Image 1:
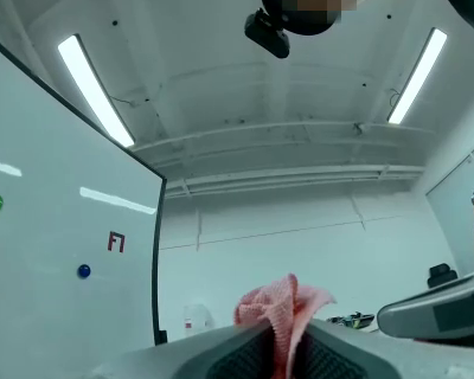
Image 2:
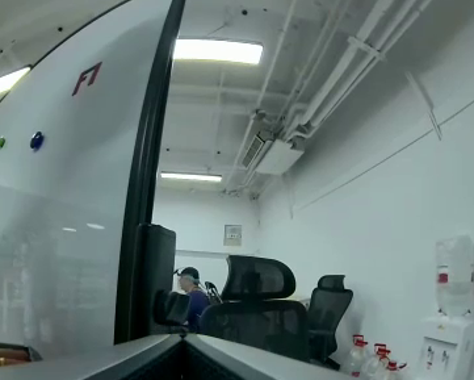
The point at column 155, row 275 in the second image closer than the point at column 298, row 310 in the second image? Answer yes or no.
yes

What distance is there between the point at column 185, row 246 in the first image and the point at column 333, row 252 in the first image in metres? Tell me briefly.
Best guess: 2.09 m.

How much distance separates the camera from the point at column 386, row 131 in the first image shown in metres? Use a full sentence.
The camera is 2.51 m from the point at column 386, row 131 in the first image shown.

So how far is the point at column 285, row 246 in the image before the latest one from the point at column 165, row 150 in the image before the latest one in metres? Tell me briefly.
I get 2.45 m.

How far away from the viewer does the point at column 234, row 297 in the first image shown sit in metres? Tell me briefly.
Around 1.94 m.

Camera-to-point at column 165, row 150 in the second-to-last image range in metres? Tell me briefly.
That's 3.02 m.

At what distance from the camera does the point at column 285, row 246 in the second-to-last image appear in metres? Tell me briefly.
Approximately 2.25 m.

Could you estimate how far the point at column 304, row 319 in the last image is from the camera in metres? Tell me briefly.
Maybe 0.73 m.

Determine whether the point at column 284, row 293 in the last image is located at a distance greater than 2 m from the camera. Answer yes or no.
no

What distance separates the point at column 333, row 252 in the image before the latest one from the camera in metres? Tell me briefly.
Around 2.10 m.

